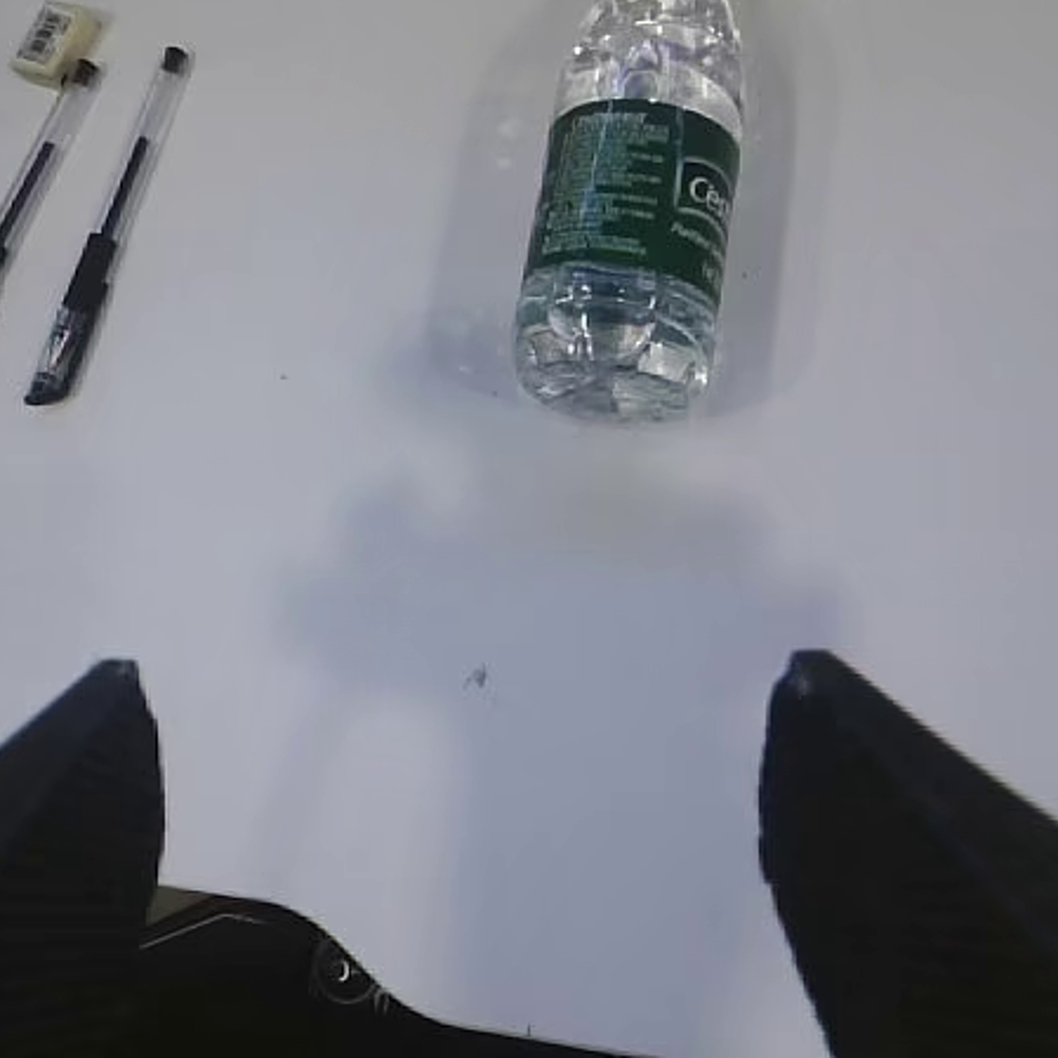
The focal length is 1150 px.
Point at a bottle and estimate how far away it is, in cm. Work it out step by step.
Position in the image: (618, 302)
Edge pixels: (547, 160), (734, 183)
Span in the image = √((734 − 547)² + (183 − 160)²) = 188 px
Actual span ≈ 5.6 cm
Distance from the camera = focal length × actual span ÷ span in the image = 1150 × 5.6 ÷ 188 = 34.3 cm
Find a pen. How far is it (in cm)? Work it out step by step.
Position in the image: (74, 326)
Edge pixels: (45, 403), (178, 48)
Span in the image = √((178 − 45)² + (403 − 48)²) = 379 px
Actual span ≈ 14.9 cm
Distance from the camera = focal length × actual span ÷ span in the image = 1150 × 14.9 ÷ 379 = 45.2 cm
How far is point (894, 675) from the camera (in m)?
0.33
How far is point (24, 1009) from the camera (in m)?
0.09
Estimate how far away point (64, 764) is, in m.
0.09
